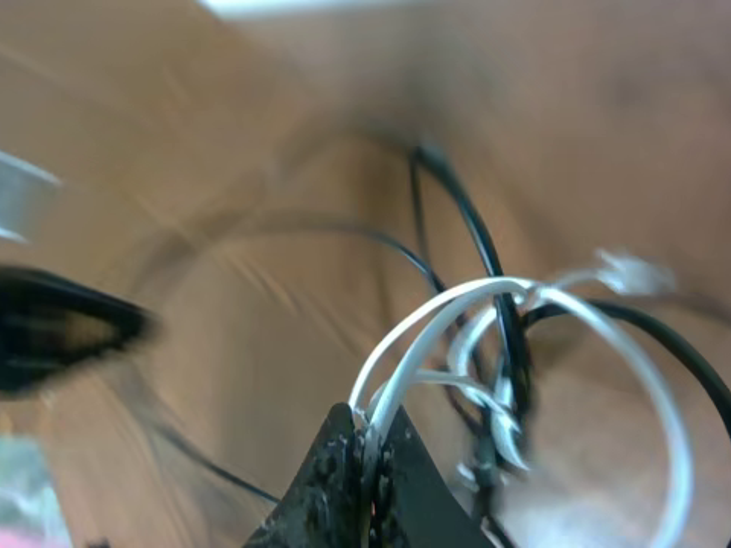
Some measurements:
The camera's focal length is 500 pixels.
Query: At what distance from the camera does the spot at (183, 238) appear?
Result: 66.8 cm
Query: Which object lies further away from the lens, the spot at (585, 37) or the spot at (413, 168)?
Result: the spot at (413, 168)
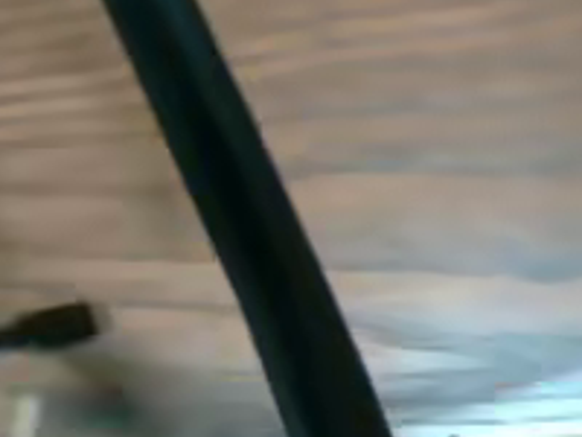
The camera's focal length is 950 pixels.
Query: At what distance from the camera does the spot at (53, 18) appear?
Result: 27.6 cm
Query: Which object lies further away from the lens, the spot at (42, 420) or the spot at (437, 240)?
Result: the spot at (42, 420)
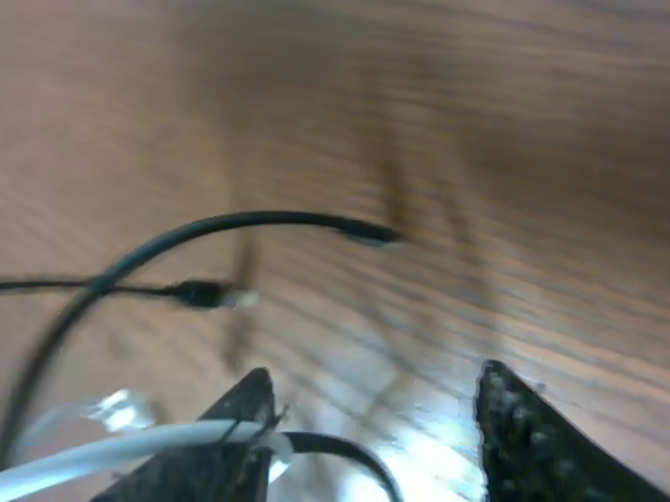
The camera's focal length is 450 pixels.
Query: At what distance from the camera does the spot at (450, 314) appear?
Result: 17.0 cm
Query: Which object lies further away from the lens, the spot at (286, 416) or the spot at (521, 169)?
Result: the spot at (286, 416)
